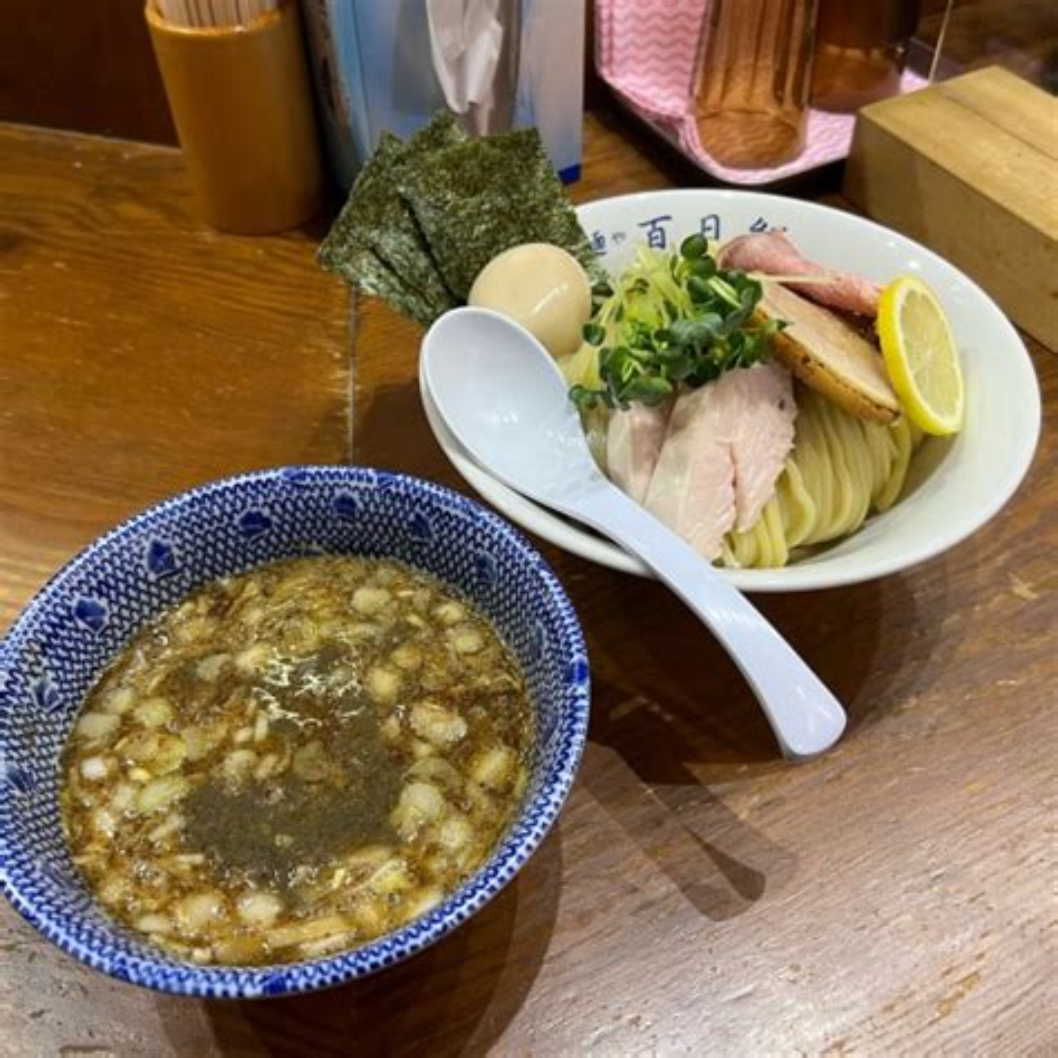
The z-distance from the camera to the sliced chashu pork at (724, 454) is 580mm.
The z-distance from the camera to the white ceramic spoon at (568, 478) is 575mm.
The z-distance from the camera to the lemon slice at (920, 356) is 593mm.
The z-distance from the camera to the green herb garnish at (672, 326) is 578mm.
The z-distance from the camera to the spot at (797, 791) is 543mm.
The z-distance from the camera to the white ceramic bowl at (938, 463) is 600mm.
